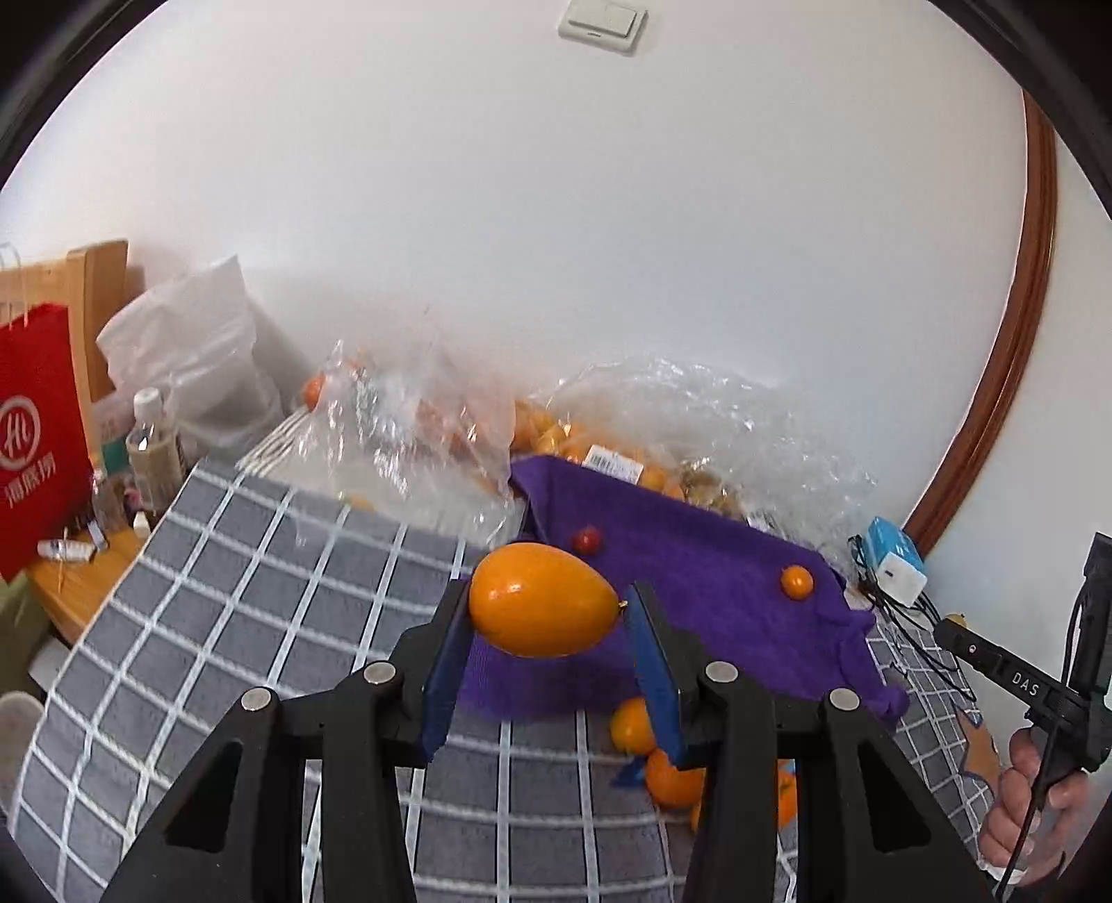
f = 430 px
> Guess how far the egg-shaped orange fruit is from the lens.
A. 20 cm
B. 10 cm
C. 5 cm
B.
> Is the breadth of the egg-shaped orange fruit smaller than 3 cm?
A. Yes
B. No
B.
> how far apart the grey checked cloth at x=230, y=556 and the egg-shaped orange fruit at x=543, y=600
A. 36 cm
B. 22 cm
B.
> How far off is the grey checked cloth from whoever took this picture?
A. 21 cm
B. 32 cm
A.
